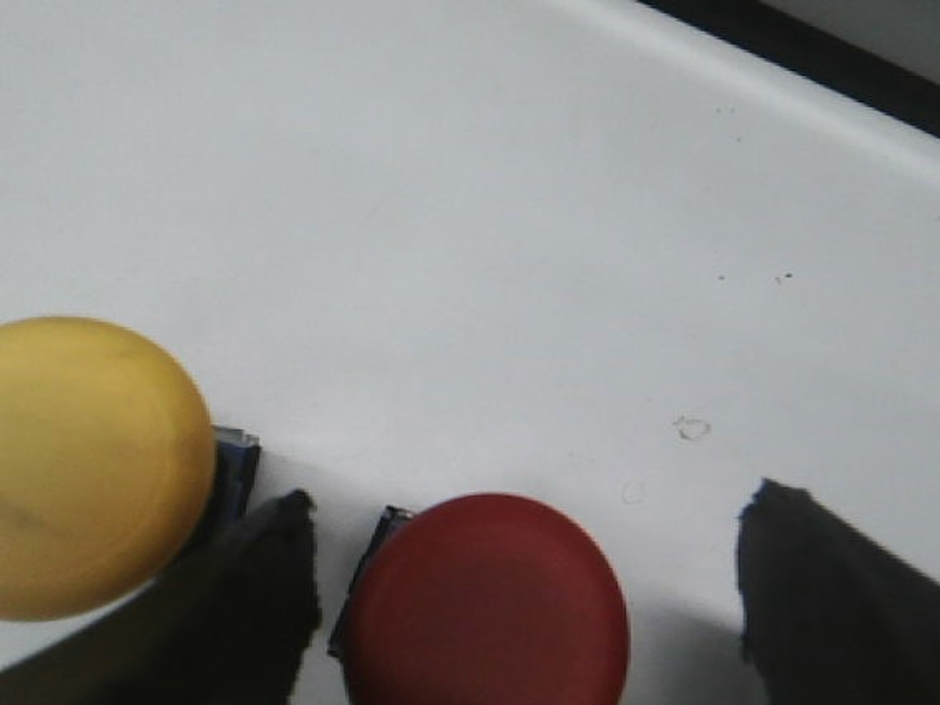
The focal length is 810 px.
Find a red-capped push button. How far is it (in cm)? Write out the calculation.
Location: (483, 636)
Opposite edges: (357, 584), (615, 702)
Size in pixels = √((615 - 357)² + (702 - 584)²) = 284 px
Physical size ≈ 3.8 cm
Depth = focal length × physical size / size in pixels = 810 × 3.8 / 284 = 10.8 cm
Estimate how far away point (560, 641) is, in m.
0.108
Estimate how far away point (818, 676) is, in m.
0.097
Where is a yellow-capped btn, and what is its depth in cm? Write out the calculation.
Location: (108, 449)
Opposite edges: (107, 322), (107, 601)
Size in pixels = 601 - 322 = 279 px
Physical size ≈ 3.5 cm
Depth = focal length × physical size / size in pixels = 810 × 3.5 / 279 = 10.2 cm
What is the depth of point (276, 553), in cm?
10.6
